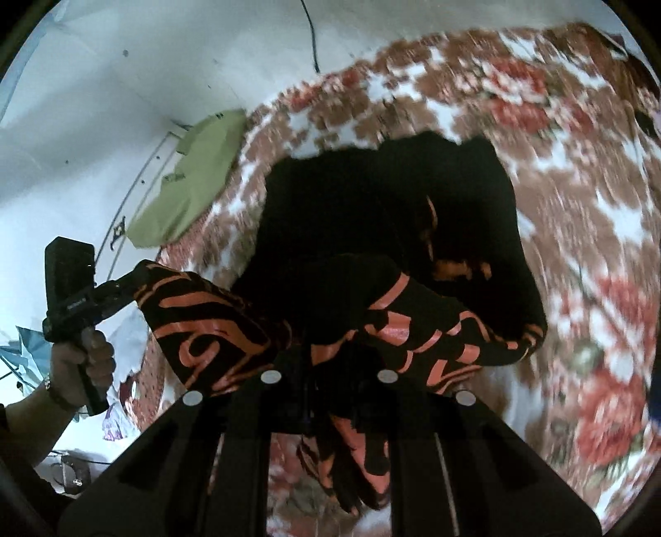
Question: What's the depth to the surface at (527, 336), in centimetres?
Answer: 21

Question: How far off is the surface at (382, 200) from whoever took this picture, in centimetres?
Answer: 39

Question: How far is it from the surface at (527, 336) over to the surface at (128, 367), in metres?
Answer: 0.98

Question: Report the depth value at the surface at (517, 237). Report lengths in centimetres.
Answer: 26

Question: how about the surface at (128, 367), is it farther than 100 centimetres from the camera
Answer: No.

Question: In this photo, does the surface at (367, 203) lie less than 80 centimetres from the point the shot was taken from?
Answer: Yes.

